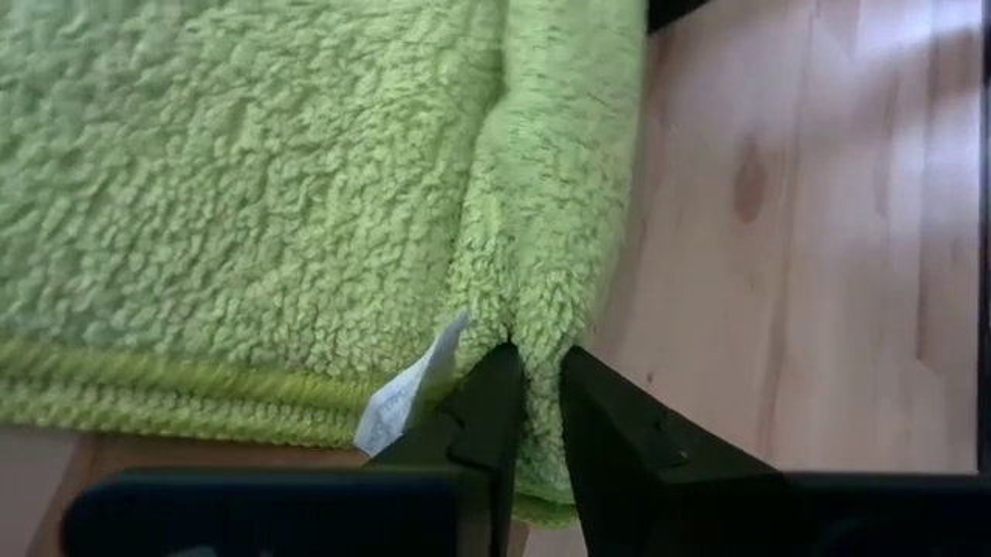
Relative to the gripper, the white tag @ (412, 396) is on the left.
